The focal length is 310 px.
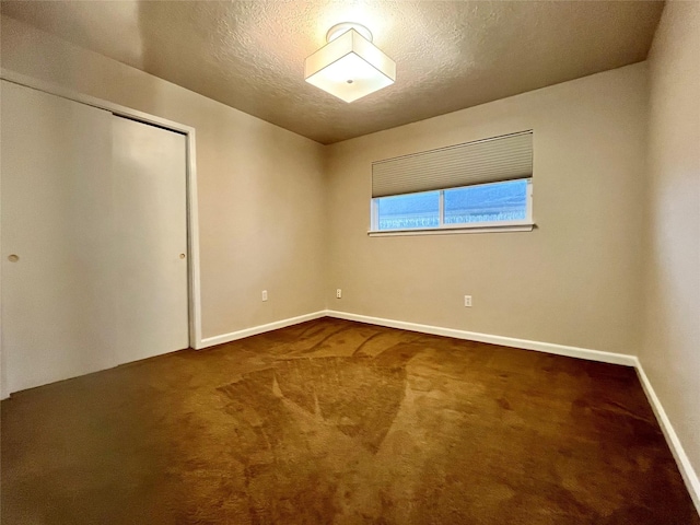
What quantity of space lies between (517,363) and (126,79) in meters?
3.96

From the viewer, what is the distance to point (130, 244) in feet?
8.55

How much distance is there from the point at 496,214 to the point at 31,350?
398 centimetres

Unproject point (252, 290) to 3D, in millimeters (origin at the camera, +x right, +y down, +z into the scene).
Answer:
(-1098, 313, 3494)

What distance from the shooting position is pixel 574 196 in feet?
8.89

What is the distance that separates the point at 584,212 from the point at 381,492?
2.73m

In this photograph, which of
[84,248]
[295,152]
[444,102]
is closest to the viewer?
[84,248]

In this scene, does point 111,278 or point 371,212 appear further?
point 371,212

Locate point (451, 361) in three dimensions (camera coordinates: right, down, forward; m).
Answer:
(0.87, 0.85, 2.67)

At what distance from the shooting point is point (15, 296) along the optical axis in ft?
6.77

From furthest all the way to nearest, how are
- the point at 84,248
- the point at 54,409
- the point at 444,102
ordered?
1. the point at 444,102
2. the point at 84,248
3. the point at 54,409

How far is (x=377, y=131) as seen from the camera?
3.89m

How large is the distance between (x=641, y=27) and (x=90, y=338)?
4.46 meters

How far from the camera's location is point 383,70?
2104mm

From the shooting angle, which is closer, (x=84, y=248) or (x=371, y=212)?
(x=84, y=248)

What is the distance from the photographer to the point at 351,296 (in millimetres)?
4242

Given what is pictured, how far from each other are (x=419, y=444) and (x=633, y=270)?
7.61 ft

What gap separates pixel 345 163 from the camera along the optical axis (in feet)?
13.9

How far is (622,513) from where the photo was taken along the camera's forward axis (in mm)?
1132

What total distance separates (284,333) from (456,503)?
267 cm

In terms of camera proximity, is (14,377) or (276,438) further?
(14,377)

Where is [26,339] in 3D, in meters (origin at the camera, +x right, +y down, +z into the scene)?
(-2.19, 0.52, 2.12)

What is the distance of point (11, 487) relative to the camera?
126cm
